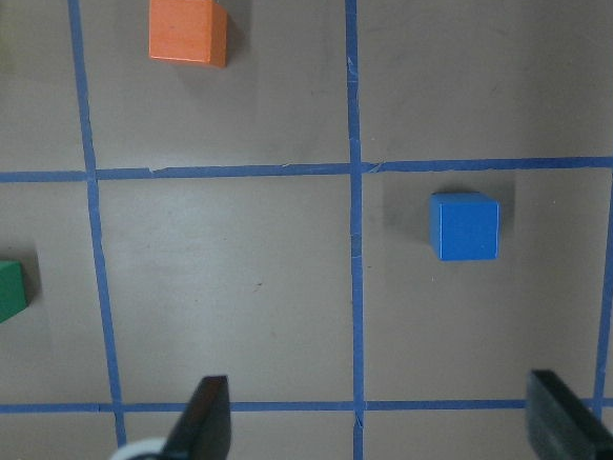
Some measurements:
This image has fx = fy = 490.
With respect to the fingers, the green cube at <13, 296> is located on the left.
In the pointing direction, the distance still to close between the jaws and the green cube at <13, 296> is 29.4 cm.
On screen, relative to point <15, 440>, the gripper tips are higher.
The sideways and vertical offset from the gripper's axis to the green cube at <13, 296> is 32.0 cm to the left and 5.3 cm down.
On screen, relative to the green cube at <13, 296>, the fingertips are lower.
